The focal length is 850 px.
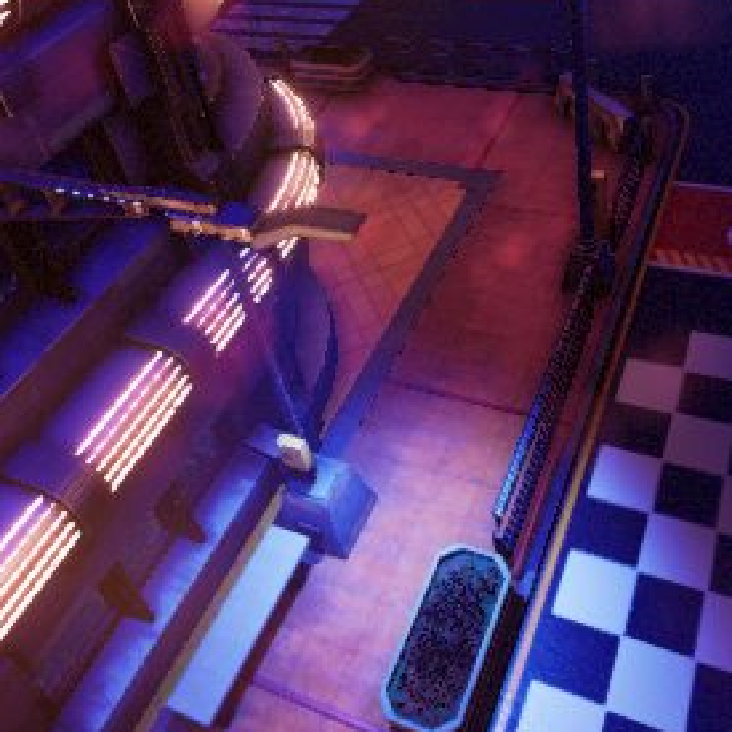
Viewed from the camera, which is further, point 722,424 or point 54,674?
point 722,424

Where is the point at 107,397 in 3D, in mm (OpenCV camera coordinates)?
(-2675, 225, 9415)

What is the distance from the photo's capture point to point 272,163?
1181 centimetres

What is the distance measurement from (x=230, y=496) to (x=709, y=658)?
677cm

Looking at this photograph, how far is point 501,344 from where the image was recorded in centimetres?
1510

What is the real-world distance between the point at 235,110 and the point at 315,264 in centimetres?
613

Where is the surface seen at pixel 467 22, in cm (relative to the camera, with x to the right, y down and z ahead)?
(303, -1030, 2384)

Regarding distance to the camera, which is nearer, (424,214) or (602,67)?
(424,214)

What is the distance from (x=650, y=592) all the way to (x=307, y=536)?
4.77 m

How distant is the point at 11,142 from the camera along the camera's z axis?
313 inches

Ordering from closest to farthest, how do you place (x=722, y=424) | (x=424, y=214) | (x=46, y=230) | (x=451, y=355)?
(x=46, y=230)
(x=722, y=424)
(x=451, y=355)
(x=424, y=214)

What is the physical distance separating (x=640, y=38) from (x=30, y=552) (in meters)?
19.7

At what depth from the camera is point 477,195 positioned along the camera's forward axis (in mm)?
17930

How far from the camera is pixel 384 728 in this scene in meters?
11.5

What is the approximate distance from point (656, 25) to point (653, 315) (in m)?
11.2

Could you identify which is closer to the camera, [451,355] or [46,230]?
[46,230]

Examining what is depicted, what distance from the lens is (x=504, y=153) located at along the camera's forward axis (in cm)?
1881

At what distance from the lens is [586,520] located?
12.9m

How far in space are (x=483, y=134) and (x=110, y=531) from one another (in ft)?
41.7

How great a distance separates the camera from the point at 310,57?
2218 cm

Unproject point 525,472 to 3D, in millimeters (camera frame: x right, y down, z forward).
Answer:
(2331, 1398, 12719)

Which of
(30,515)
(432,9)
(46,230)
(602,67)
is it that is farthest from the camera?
(432,9)

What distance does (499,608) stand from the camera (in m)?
11.2
